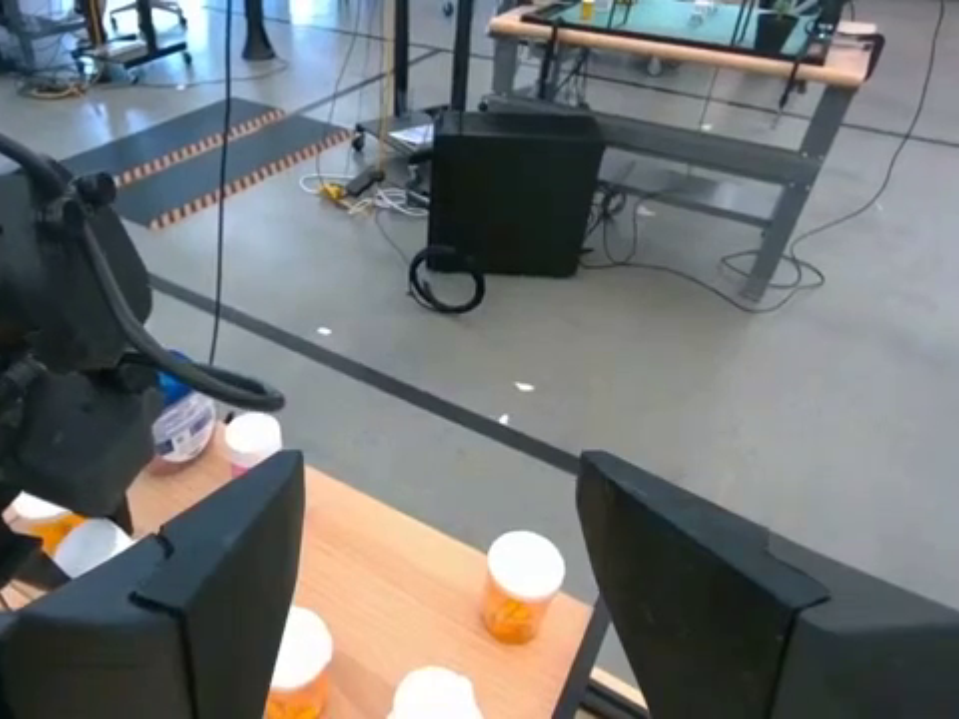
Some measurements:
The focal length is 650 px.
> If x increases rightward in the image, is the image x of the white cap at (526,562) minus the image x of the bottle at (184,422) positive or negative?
Positive
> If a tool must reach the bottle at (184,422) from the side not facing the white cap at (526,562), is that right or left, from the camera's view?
Left
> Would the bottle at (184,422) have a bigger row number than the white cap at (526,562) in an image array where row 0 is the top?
No
